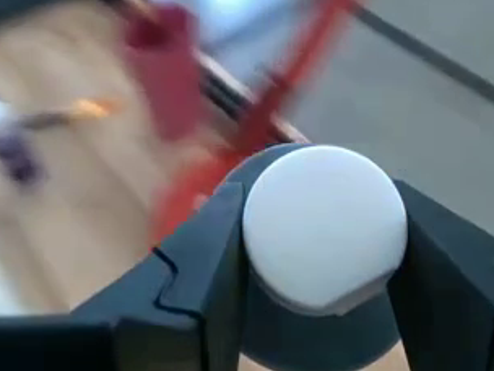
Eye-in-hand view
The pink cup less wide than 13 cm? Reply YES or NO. YES
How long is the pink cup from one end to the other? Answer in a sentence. I make the pink cup about 13.4 cm.
